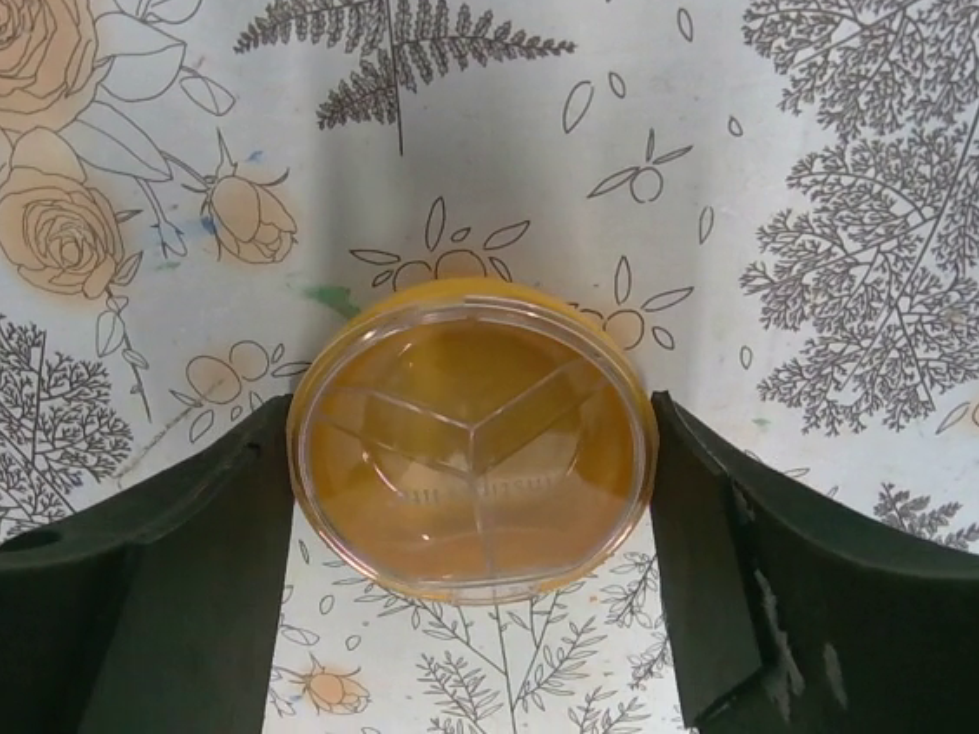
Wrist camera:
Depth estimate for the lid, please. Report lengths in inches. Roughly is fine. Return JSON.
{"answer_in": 5}
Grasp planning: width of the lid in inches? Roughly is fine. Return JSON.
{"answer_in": 3}
